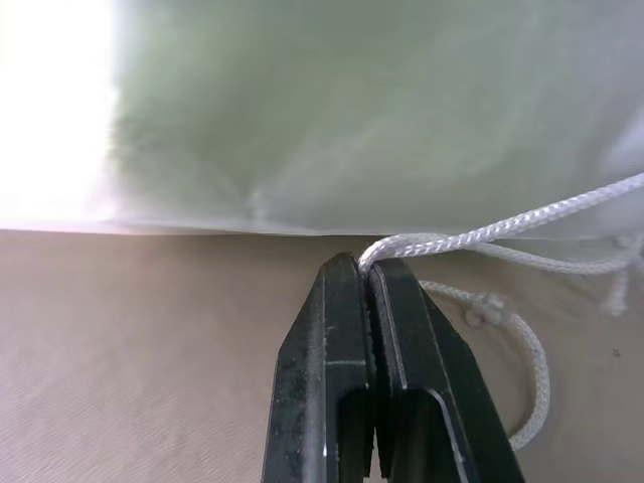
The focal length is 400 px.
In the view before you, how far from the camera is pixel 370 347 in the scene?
0.211ft

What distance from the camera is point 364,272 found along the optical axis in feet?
0.278

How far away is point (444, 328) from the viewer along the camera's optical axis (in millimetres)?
68

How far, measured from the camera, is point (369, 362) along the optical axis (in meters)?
0.061

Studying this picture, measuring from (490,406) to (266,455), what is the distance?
0.108 ft

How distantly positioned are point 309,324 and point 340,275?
0.55 inches

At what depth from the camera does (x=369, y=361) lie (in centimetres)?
6.1

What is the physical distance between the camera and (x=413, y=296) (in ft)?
0.239

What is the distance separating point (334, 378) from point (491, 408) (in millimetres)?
23

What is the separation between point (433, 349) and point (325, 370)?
17 mm

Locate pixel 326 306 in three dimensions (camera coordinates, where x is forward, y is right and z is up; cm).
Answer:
(7.2, 0.1, -1.2)

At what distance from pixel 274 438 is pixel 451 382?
1.05 inches

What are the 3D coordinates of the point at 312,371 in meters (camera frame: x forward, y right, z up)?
(0.061, -0.001, -0.020)

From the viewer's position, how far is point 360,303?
7.2 cm

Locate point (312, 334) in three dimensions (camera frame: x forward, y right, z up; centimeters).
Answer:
(6.7, -0.1, -1.6)

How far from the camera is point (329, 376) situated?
0.059 metres

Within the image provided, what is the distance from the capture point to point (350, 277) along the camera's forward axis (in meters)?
0.079
